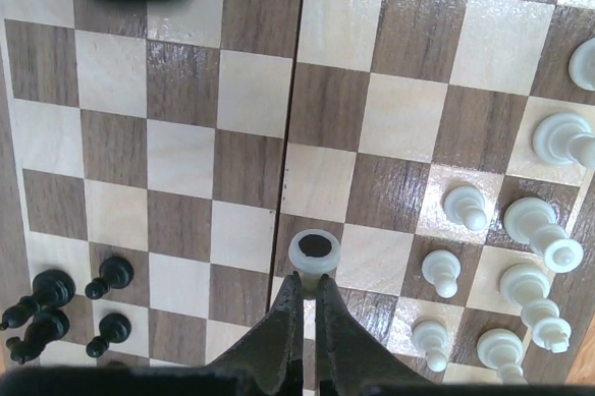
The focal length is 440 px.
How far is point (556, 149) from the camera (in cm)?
15.8
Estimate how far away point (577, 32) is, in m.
0.153
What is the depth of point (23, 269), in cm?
21.7
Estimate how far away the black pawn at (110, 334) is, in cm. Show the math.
Physical size ≈ 2.2 cm
Edges: (98, 356), (122, 315)
Size in pixels = sqrt((122 - 98)^2 + (356 - 315)^2) = 48 px
Distance = focal length * physical size / size in pixels = 440 * 2.2 / 48 = 20.2 cm
